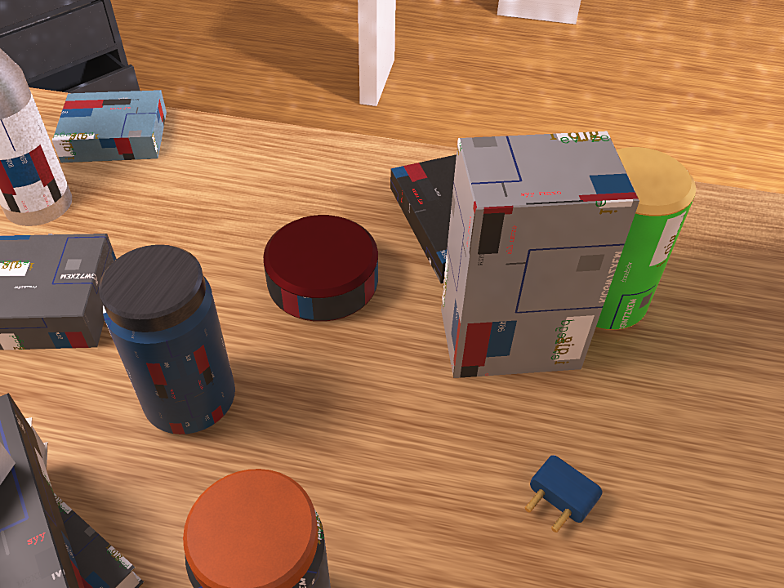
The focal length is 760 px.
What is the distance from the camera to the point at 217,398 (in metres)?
0.482

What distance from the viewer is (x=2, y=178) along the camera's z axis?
584 mm

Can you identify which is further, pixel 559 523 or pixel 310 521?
pixel 559 523

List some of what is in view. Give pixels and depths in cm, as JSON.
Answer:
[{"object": "box", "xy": [110, 126], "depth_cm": 66.9}, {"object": "can", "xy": [321, 267], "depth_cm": 54.8}]

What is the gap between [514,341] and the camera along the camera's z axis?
0.502 m

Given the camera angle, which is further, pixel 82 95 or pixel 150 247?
pixel 82 95

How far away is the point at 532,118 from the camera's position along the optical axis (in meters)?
2.090

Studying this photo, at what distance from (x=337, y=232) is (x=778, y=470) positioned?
0.341 metres

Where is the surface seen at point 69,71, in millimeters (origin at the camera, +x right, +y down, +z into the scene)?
(-798, -550, 1876)

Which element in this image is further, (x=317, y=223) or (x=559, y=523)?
(x=317, y=223)

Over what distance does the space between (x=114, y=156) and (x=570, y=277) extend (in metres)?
0.430

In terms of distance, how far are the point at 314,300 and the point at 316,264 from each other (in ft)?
0.096

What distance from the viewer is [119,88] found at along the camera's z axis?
1.783 m

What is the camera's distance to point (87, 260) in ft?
1.796

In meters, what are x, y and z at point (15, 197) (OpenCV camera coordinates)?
(-0.296, -0.076, 0.598)

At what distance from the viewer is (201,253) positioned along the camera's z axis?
604mm

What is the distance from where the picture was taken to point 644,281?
0.517m

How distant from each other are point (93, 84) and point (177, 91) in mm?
434
